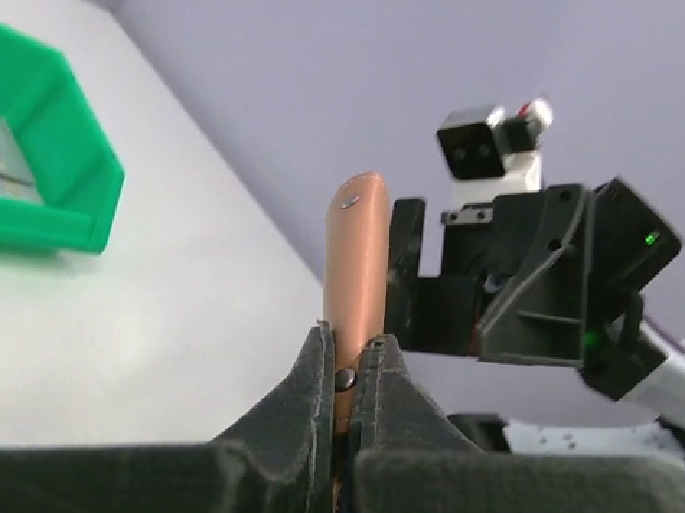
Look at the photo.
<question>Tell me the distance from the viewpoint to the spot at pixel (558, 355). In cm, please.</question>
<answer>roughly 28.3 cm</answer>
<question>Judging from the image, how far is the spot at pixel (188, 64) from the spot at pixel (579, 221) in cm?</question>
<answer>roughly 74.7 cm</answer>
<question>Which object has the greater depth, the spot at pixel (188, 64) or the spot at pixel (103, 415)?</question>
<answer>the spot at pixel (188, 64)</answer>
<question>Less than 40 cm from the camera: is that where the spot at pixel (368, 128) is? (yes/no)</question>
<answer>no</answer>
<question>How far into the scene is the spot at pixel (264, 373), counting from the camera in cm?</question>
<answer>roughly 56.5 cm</answer>
